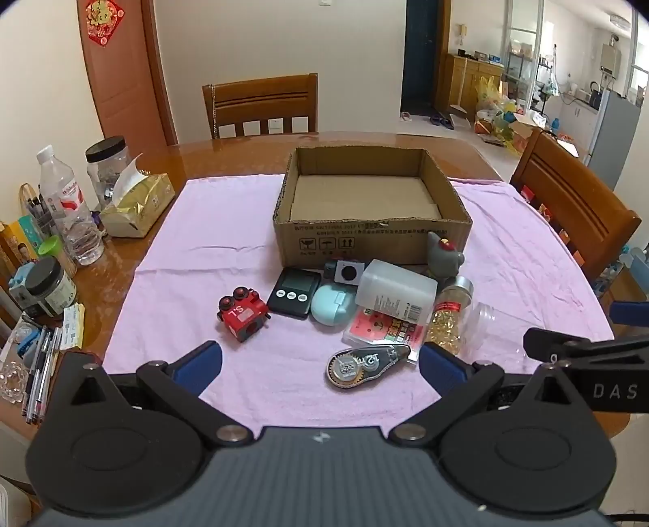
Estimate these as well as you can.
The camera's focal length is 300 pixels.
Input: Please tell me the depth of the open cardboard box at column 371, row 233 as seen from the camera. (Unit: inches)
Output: 14.3
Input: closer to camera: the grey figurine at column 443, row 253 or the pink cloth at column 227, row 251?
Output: grey figurine
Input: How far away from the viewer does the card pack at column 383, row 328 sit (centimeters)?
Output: 32.7
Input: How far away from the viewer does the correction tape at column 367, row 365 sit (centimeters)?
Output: 29.1
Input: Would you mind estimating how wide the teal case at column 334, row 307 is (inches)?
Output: 2.0
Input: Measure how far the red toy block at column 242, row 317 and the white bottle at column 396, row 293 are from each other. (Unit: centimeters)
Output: 16.7
